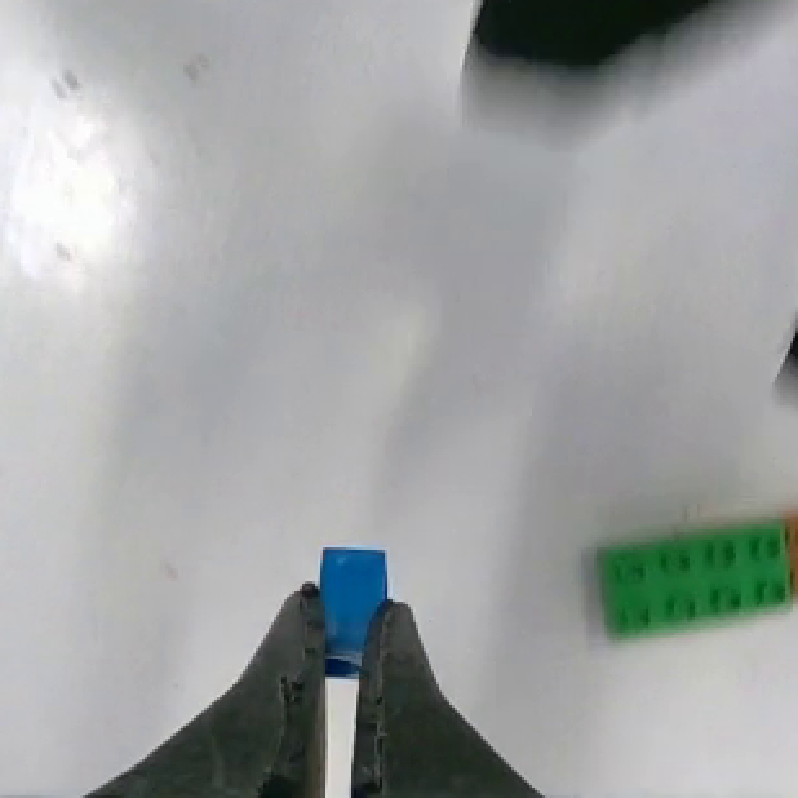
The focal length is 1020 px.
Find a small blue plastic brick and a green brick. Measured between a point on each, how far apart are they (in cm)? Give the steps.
Small blue plastic brick: pixel (352, 574), depth ≈ 14.6 cm
Green brick: pixel (719, 574), depth ≈ 34.4 cm
Offset across the image ≈ 11.9 cm
Depth offset = 34.4 − 14.6 = 19.8 cm
Total distance = √(offset across the image² + depth offset²) = √(11.9² + 19.8²) = 23.1 cm
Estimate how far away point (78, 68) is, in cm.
32.4
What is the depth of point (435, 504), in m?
0.347
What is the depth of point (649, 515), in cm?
35.6
